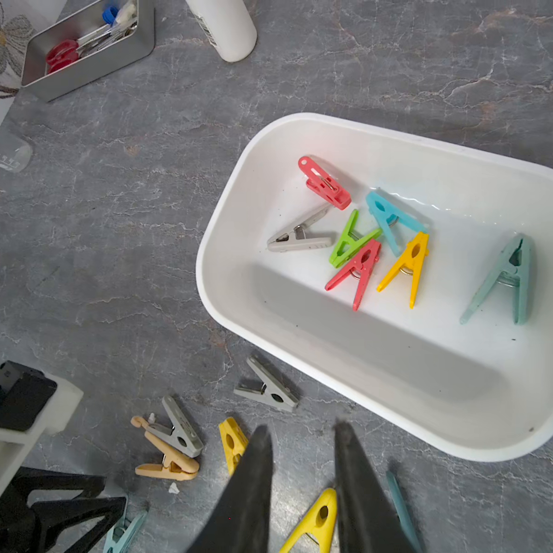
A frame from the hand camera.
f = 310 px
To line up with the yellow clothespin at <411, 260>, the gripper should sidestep right.
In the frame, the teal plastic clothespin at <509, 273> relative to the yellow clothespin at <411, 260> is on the right.
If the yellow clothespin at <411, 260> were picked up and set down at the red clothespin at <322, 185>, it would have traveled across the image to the left.
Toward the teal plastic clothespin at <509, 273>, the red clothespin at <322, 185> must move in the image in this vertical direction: down.
